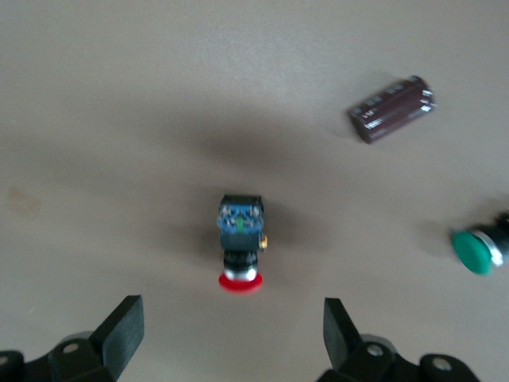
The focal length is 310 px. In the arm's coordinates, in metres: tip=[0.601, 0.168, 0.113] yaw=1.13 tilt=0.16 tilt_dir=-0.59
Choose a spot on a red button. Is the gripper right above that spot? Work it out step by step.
Red button: pixel (240, 249)
Where the gripper would land: (244, 238)
Gap right in the image ≈ -0.003 m
Gap up in the image ≈ -0.009 m
Image right, in the arm's axes = (cos(yaw), sin(yaw)) = (cos(1.13), sin(1.13)) = (0.427, 0.904)
Image up, in the arm's axes = (-sin(yaw), cos(yaw)) = (-0.904, 0.427)
Move = gap right * image right + gap up * image up = -0.003 * (0.427, 0.904) + (-0.009) * (-0.904, 0.427) = (0.007, -0.007) m
Target = tip + move = (0.601, 0.168) + (0.007, -0.007) = (0.608, 0.161) m
Distance to move = sqrt(0.007^2 + (-0.007)^2) = 0.010 m
Lined up (within 0.02 m)? 0.010 < 0.02, so yes
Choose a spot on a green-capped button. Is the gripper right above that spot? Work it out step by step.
Green-capped button: pixel (476, 251)
Where the gripper would land: (244, 238)
Gap right in the image ≈ 0.191 m
Gap up in the image ≈ -0.014 m
Image right, in the arm's axes = (cos(yaw), sin(yaw)) = (cos(1.13), sin(1.13)) = (0.427, 0.904)
Image up, in the arm's axes = (-sin(yaw), cos(yaw)) = (-0.904, 0.427)
Move = gap right * image right + gap up * image up = 0.191 * (0.427, 0.904) + (-0.014) * (-0.904, 0.427) = (0.094, 0.167) m
Target = tip + move = (0.601, 0.168) + (0.094, 0.167) = (0.695, 0.335) m
Distance to move = sqrt(0.094^2 + 0.167^2) = 0.192 m
Lined up (within 0.02 m)? 0.192 >= 0.02, so no
